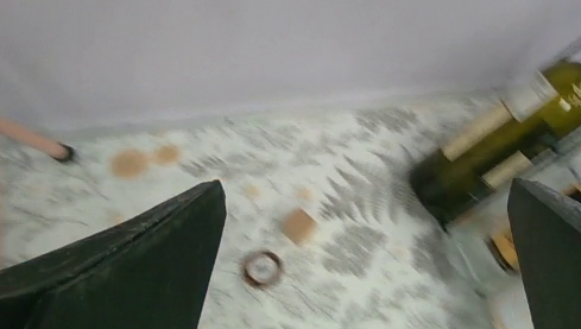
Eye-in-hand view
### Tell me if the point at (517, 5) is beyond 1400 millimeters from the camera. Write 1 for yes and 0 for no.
0

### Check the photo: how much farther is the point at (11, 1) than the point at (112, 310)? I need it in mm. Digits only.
383

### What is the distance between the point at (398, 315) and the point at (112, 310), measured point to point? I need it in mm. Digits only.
453

